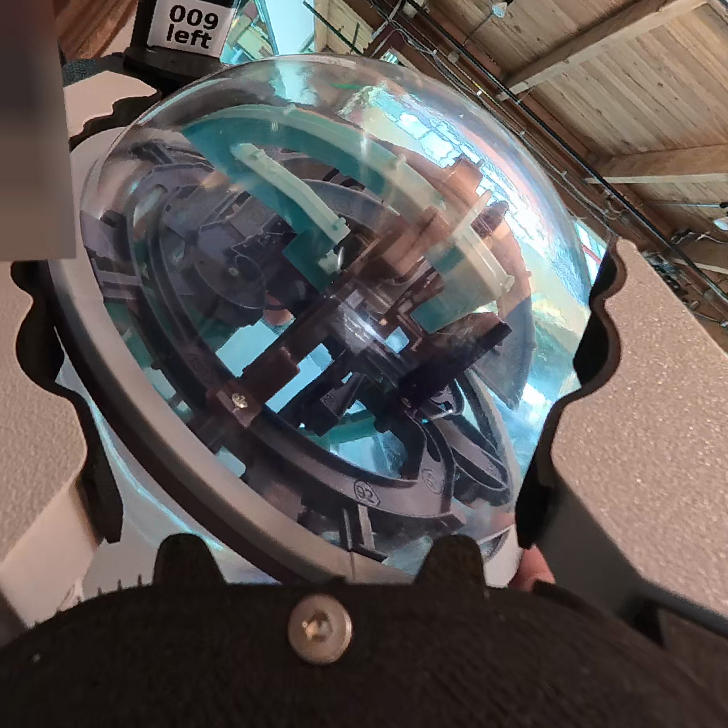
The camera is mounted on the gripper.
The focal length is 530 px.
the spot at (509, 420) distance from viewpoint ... 0.126 m.
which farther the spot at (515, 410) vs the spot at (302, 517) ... The spot at (515, 410).
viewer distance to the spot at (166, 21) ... 0.221 m.
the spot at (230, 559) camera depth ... 0.105 m.
